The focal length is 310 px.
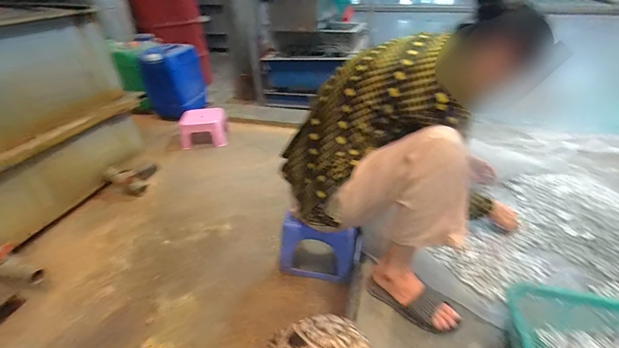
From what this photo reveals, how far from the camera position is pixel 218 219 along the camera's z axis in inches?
51.34

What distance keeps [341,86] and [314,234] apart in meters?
0.469

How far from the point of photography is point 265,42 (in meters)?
2.130

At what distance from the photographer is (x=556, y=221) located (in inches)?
37.91

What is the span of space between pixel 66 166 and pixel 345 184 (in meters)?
1.362

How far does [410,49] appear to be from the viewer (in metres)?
0.682

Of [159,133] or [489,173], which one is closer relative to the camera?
[489,173]

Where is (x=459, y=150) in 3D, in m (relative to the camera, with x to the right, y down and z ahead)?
(0.279, -0.045, 0.567)

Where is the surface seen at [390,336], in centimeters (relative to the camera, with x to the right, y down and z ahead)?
(18.7, 37.1, 71.4)

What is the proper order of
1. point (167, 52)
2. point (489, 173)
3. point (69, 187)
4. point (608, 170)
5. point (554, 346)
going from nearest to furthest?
point (554, 346) → point (489, 173) → point (608, 170) → point (69, 187) → point (167, 52)

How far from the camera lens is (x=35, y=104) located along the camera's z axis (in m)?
1.077

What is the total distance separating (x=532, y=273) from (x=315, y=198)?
637mm

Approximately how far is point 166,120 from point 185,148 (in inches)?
19.49

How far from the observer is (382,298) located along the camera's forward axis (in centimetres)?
77.8

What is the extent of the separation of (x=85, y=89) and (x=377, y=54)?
3.715ft

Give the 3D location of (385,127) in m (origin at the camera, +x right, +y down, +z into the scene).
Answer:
(0.172, -0.105, 0.694)

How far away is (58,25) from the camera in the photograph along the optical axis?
1.082 metres

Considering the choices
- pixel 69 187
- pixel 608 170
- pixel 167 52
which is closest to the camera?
pixel 608 170

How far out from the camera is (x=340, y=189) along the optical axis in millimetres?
713

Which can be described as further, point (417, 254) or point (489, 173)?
point (489, 173)

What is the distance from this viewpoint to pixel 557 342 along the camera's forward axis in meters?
0.676

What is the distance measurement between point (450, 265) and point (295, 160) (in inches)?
20.89

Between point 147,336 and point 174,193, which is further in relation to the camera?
point 174,193
